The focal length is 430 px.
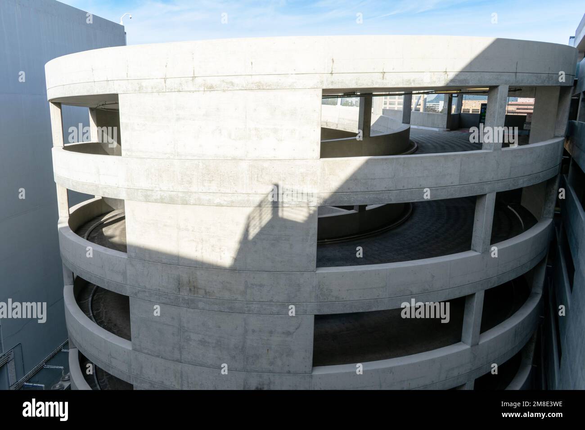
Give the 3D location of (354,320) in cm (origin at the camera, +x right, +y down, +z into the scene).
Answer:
(255, 433, 1758)

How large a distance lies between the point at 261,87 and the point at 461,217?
14.3 meters

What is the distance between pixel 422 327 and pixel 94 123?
2046 cm

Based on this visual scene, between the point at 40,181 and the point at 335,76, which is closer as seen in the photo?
the point at 335,76

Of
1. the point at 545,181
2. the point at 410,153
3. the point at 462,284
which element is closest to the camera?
the point at 462,284

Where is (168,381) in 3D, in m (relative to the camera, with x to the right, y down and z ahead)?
(-4.05, 5.46, 14.05)

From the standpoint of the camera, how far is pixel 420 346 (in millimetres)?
15641

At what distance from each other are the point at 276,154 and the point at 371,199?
3.03m

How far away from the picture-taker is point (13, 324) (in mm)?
24766

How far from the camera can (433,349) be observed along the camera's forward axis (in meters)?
15.5

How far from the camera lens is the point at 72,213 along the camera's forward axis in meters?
19.8

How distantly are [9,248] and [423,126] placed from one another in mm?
32913

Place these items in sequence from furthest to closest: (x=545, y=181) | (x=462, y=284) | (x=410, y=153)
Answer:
(x=410, y=153), (x=545, y=181), (x=462, y=284)

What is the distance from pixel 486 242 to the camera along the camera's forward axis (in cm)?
1401

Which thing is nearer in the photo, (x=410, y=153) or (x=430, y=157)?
(x=430, y=157)

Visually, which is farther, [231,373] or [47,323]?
[47,323]

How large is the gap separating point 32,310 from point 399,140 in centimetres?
2389

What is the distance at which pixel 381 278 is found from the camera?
1300 cm

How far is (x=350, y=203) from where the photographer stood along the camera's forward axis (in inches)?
483

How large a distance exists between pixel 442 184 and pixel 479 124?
26195 mm

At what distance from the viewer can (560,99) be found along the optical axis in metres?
16.7

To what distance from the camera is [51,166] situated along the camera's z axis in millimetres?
27047
